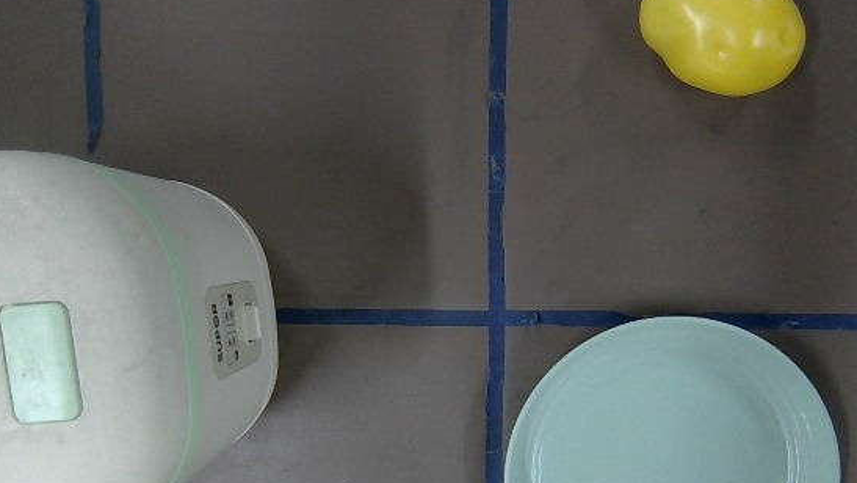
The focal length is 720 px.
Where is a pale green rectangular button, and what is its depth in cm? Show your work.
Location: (39, 350)
Edge pixels: (32, 304), (49, 420)
Size in the image = sqrt((49 - 32)^2 + (420 - 304)^2) = 117 px
Real size: about 4.4 cm
Depth = focal length * real size / size in the image = 720 * 4.4 / 117 = 27.1 cm
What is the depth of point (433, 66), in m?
0.431
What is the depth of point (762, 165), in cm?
43.4
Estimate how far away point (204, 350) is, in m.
0.313
